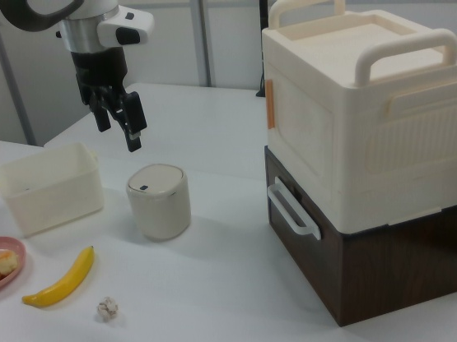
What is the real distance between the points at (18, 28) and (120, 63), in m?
0.163
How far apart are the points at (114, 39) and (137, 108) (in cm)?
10.5
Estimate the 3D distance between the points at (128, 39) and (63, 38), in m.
0.093
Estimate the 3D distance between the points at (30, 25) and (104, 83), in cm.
14.9
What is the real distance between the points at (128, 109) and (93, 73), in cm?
7.0
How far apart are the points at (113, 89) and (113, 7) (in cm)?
11.4
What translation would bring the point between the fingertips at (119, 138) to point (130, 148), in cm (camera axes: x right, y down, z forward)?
2.3, 2.0, -4.0
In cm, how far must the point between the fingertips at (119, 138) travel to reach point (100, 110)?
5.8
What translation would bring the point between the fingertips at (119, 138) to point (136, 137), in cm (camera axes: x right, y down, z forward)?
3.3, 0.5, -5.1
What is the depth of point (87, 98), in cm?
82.9
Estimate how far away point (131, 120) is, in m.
0.739
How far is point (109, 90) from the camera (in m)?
0.741
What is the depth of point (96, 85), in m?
0.728
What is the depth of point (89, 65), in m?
0.709
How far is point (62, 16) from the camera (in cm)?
61.7
